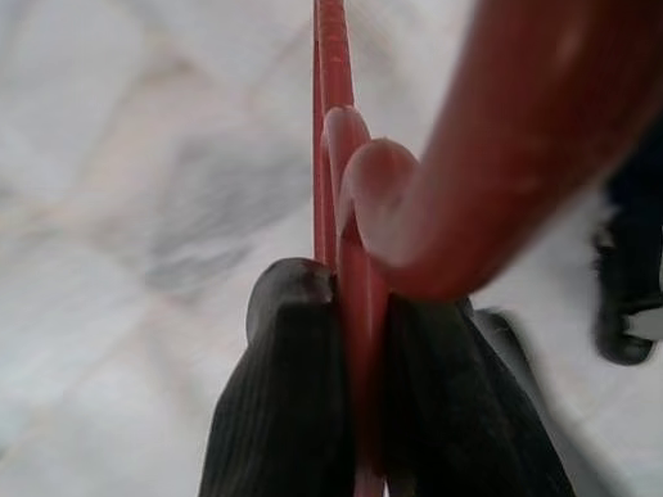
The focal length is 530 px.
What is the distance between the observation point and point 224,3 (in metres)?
0.609

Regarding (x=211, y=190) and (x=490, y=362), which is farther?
(x=211, y=190)

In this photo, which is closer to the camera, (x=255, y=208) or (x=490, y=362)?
(x=490, y=362)

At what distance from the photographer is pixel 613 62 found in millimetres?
77

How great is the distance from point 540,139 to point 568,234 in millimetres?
647

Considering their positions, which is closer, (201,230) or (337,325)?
(337,325)

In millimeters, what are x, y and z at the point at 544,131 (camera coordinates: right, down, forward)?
(32, -17, 79)

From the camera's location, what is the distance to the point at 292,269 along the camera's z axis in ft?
0.294

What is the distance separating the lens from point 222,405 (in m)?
0.064

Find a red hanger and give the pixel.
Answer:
(342, 194)

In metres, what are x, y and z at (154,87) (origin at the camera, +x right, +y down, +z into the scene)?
(-0.211, -0.192, 0.617)

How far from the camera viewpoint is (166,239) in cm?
64.3

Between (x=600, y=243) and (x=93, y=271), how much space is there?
0.577 m

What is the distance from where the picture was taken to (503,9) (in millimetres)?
79

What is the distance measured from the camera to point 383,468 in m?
0.073

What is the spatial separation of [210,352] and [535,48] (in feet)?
2.112

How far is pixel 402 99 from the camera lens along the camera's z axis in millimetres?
638

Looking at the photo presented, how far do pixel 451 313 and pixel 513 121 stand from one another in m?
0.031
